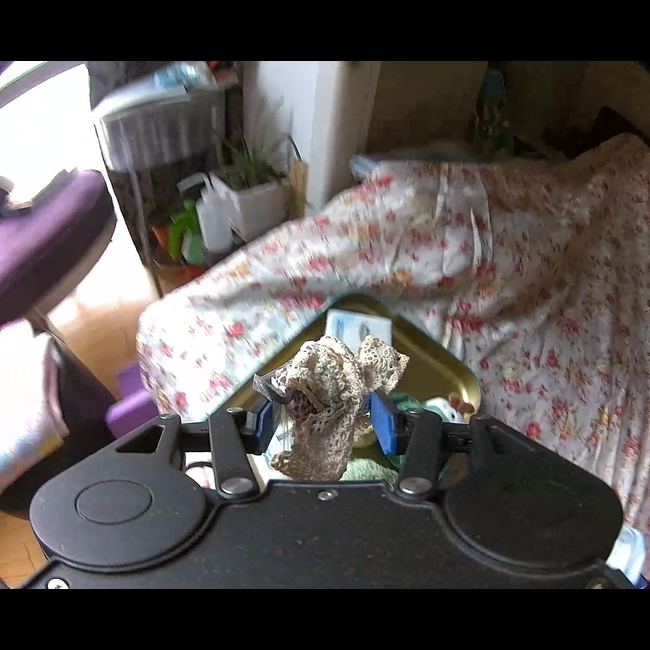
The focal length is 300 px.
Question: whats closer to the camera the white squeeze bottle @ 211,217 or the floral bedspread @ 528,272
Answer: The floral bedspread.

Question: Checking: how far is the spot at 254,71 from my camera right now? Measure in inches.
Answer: 19.0 inches.

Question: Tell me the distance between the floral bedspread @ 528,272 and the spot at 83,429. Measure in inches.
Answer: 28.4 inches.

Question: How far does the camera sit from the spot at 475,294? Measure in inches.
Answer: 14.5 inches.

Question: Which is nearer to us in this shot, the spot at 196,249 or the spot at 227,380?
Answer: The spot at 227,380.

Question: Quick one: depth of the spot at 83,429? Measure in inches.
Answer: 13.8 inches.

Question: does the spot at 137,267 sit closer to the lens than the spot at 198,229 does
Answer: Nope.

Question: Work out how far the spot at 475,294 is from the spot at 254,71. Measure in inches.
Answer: 25.4 inches.

